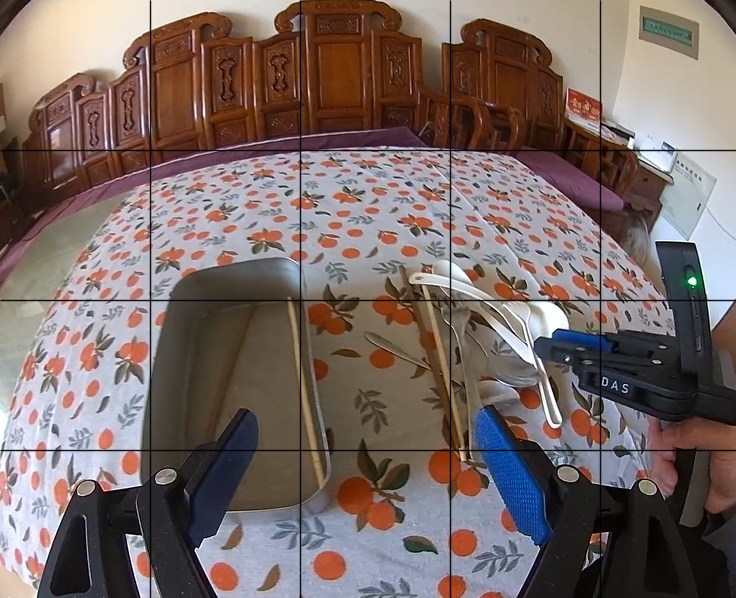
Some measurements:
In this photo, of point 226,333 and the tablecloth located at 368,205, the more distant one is the tablecloth located at 368,205.
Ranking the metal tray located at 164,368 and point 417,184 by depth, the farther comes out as point 417,184.
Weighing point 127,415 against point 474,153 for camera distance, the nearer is point 127,415.
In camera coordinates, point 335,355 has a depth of 0.265 metres.
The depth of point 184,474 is 0.067 metres.
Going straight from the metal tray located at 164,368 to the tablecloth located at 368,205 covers 0.361 metres.
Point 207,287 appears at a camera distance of 0.272 metres.
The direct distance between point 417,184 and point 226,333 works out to 0.412 metres.
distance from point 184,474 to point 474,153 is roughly 0.838 metres
